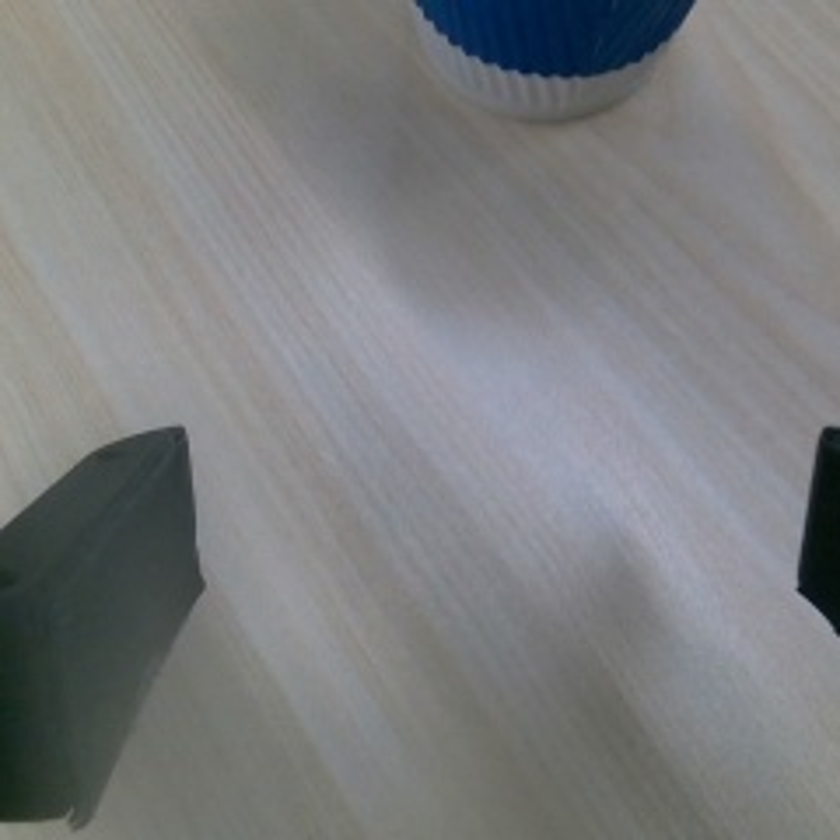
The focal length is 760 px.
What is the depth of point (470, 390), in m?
0.146
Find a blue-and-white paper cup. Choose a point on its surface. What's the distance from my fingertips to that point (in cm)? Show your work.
Where the fingertips would meet: at (489, 463), depth ≈ 11.2 cm
Blue-and-white paper cup: at (547, 61), depth ≈ 14.4 cm
Forward = object depth - fingertip depth = 14.4 - 11.2 = 3.2 cm
Right of the fingertips ≈ 1.4 cm
Down from the fingertips ≈ -7.5 cm
Distance = sqrt(forward^2 + right^2 + down^2) = sqrt(3.2^2 + 1.4^2 + (-7.5)^2) = 8.3 cm
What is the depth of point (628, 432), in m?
0.144
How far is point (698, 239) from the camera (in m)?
0.156
